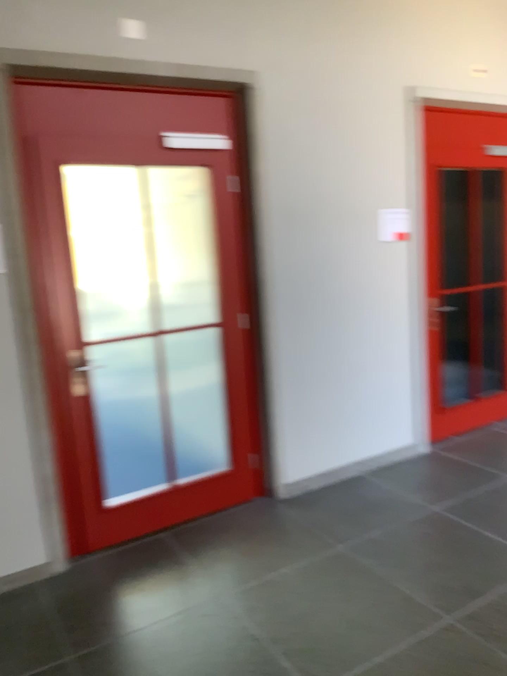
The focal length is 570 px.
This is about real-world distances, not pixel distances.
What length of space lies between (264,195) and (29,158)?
126 centimetres

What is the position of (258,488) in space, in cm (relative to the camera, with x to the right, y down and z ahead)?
(4, 97, 348)

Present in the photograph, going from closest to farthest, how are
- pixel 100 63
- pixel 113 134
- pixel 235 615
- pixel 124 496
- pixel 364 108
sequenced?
pixel 235 615 < pixel 100 63 < pixel 113 134 < pixel 124 496 < pixel 364 108

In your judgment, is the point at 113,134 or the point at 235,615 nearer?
the point at 235,615

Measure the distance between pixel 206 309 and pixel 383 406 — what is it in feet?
4.80

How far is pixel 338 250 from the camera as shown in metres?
3.54

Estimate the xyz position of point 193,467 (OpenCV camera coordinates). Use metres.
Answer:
(-0.34, 0.78, 3.25)

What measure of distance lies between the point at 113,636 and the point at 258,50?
296cm

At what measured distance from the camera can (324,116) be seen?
3.39 metres

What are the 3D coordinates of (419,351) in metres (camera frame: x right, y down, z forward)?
(1.17, 0.14, 3.98)

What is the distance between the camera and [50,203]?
2727mm

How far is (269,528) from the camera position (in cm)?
311

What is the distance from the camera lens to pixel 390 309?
381 centimetres

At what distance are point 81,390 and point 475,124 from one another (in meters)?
3.27

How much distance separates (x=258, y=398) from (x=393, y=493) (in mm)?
990

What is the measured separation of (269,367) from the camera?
3.35m

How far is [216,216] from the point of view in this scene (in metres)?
3.18

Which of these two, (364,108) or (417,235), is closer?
(364,108)

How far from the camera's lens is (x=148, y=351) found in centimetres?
306

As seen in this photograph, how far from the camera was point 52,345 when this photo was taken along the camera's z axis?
9.06 ft

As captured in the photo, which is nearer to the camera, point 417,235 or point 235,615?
point 235,615

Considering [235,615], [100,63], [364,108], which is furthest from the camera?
[364,108]

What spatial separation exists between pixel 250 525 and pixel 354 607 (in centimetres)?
86
